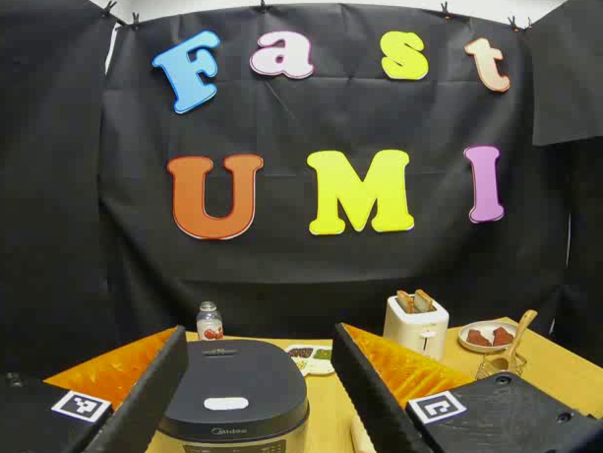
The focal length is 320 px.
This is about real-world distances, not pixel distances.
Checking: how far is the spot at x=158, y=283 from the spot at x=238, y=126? approx. 67 cm
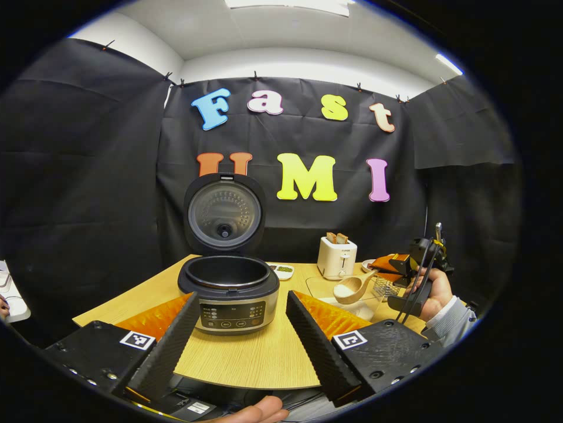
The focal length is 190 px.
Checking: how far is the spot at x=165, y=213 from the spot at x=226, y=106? approx. 86 cm
